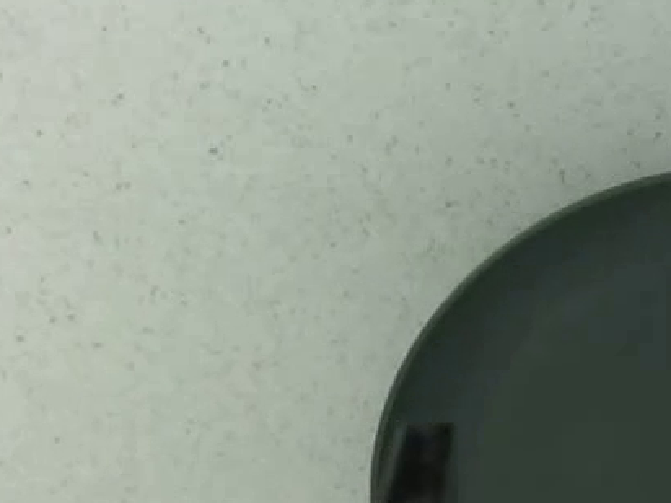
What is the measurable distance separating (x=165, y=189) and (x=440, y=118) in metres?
0.101

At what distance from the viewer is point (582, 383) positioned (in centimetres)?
43.5

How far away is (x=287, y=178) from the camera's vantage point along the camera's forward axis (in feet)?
1.418

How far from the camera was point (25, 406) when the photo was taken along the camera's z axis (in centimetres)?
47.8

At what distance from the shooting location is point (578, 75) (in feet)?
1.325

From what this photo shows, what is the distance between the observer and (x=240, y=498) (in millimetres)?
481

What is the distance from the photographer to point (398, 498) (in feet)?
0.437

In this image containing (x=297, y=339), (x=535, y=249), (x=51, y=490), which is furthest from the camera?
(x=51, y=490)

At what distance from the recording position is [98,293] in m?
0.458

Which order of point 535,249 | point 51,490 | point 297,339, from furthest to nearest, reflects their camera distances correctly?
point 51,490 > point 297,339 > point 535,249

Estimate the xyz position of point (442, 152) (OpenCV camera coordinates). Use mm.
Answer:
(38, -35, 421)

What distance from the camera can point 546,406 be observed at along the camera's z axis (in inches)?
17.31

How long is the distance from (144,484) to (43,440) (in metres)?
0.041

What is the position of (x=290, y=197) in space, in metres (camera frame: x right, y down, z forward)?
(-0.015, -0.019, 0.435)

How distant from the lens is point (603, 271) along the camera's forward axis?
41.7cm

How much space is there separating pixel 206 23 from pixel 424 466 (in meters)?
0.299

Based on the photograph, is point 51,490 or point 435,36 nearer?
point 435,36

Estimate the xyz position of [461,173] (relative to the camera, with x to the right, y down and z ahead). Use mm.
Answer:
(45, -28, 423)

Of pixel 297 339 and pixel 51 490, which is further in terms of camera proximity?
pixel 51 490

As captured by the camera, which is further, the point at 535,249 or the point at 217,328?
the point at 217,328

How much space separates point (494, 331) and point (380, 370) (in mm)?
50

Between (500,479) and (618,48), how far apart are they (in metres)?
0.169

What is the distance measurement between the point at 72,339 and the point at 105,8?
0.406ft
